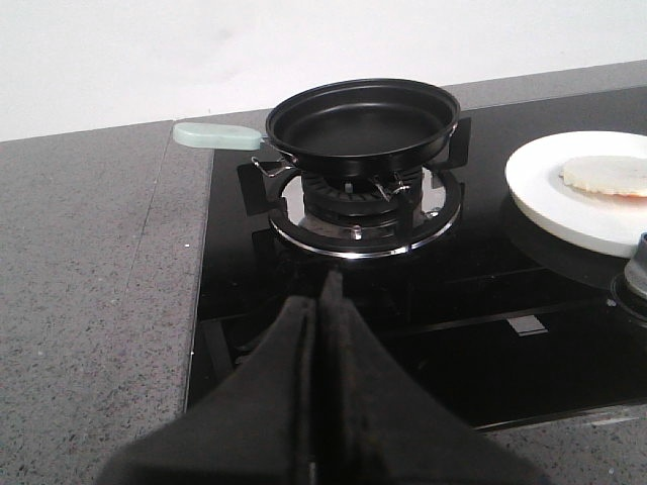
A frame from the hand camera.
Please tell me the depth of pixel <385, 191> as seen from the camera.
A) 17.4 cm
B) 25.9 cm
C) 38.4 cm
C
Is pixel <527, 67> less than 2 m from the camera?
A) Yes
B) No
A
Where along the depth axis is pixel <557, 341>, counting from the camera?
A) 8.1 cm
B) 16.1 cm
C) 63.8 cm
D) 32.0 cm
D
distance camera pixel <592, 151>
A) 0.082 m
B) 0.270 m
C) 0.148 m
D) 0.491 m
D
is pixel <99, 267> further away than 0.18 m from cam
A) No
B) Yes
B
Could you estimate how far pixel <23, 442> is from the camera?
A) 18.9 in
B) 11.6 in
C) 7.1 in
B
